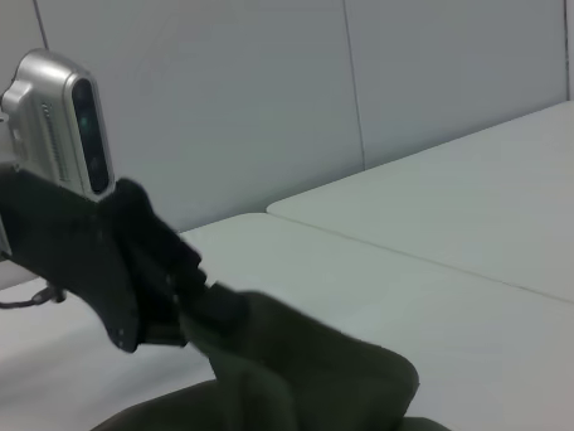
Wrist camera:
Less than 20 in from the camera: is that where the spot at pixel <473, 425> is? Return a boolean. True
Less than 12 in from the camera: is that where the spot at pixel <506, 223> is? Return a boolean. False
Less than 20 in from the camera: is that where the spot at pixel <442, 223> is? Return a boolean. False
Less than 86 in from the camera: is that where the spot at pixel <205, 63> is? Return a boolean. True
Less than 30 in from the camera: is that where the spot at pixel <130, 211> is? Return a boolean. True
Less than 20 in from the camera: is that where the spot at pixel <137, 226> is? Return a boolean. True
